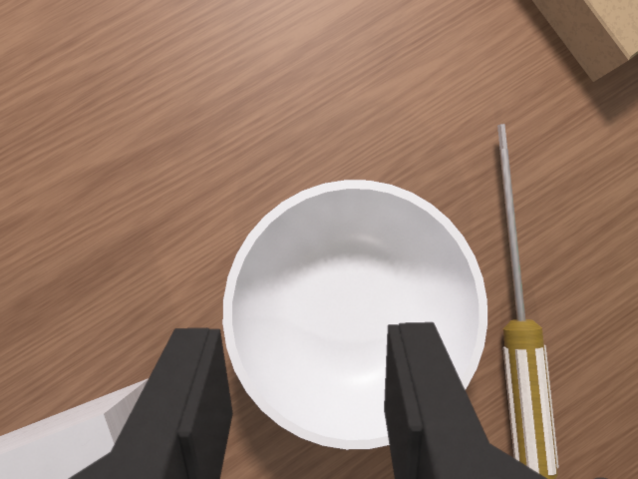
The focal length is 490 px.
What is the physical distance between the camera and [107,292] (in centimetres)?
18.7

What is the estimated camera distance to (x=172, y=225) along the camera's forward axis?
0.191 metres

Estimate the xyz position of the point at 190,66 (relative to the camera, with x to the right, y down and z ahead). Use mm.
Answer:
(-51, -69, 196)

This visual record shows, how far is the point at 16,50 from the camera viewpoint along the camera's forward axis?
0.191 metres

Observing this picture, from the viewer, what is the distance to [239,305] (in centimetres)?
16.9

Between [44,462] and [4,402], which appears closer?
[44,462]

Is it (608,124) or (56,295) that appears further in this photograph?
(608,124)

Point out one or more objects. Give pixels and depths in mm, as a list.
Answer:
- bowl [343,303]: 190 mm
- screwdriver [525,361]: 183 mm

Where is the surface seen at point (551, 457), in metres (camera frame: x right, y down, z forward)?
(0.086, 0.081, 0.181)

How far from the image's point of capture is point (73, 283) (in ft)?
0.613

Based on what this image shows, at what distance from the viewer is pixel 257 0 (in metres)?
0.200

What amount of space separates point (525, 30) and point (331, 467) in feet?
0.645

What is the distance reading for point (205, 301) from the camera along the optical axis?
7.48 inches

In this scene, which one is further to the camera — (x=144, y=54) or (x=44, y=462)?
(x=144, y=54)

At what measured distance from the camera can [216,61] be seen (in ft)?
0.646

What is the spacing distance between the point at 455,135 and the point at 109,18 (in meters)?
0.147

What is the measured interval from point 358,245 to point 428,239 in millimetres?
27

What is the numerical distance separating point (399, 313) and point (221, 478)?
3.64 inches
